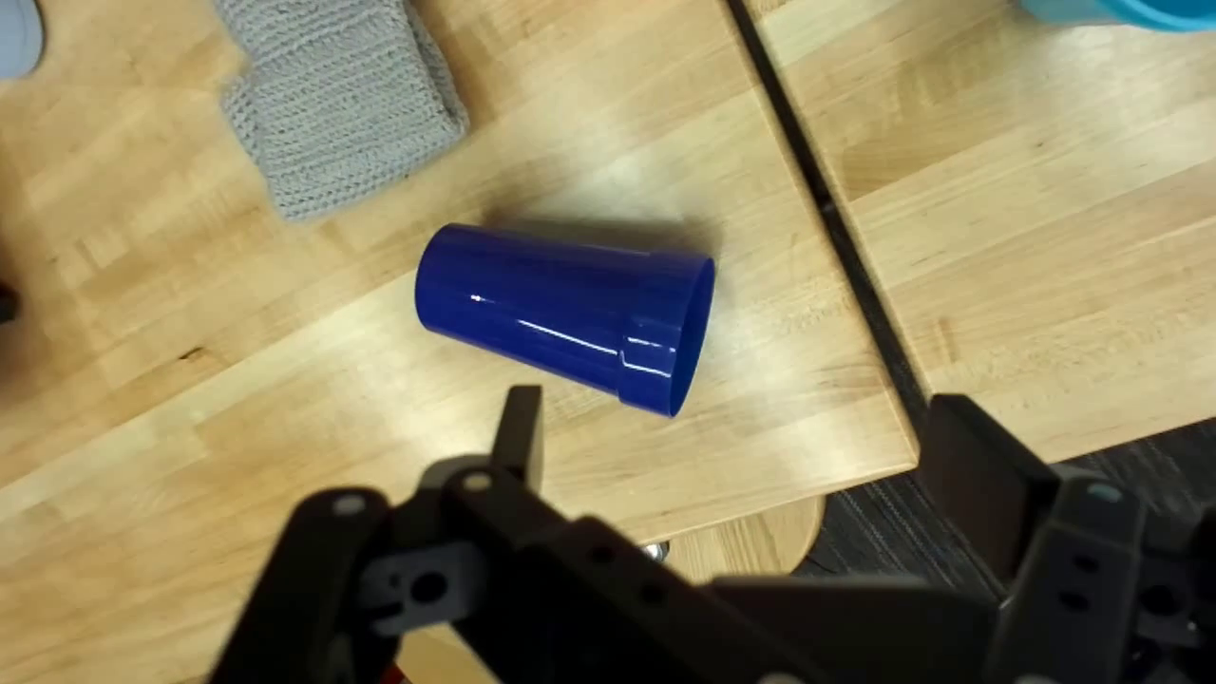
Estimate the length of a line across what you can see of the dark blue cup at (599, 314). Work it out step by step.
True size ≈ 16.4 cm
Opposite edges: (419, 269), (702, 340)
Apparent size = √((702 - 419)² + (340 - 269)²) = 292 px
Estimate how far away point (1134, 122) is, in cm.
32.7
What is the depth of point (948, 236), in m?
0.36
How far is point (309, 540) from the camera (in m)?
0.10
